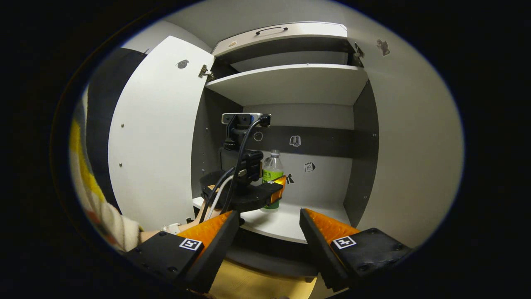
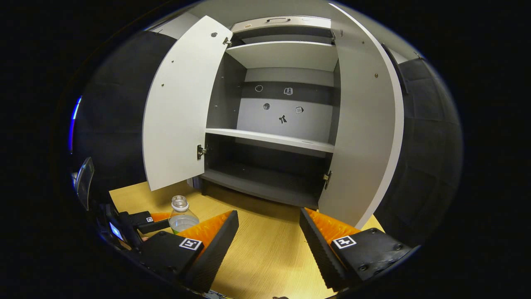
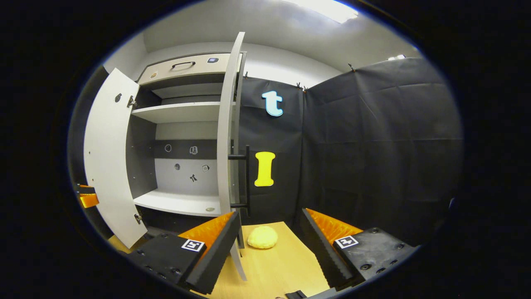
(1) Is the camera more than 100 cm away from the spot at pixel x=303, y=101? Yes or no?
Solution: Yes.
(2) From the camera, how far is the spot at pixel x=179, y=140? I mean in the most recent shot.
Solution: 58.2 cm.
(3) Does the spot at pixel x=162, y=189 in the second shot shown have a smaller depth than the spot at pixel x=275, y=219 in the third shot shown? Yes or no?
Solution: Yes.
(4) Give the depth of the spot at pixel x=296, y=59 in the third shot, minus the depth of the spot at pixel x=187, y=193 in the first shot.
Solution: 111.6 cm.
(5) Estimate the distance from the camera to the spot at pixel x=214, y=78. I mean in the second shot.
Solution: 42.3 cm.
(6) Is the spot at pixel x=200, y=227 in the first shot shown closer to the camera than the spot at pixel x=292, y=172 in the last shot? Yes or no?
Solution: Yes.
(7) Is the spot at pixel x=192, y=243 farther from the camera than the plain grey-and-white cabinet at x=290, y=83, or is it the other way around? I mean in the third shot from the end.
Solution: The plain grey-and-white cabinet at x=290, y=83.
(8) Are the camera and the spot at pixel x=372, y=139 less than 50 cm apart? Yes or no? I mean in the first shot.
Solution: Yes.
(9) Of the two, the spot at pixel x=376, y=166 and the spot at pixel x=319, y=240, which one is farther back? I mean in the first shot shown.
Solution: The spot at pixel x=376, y=166.
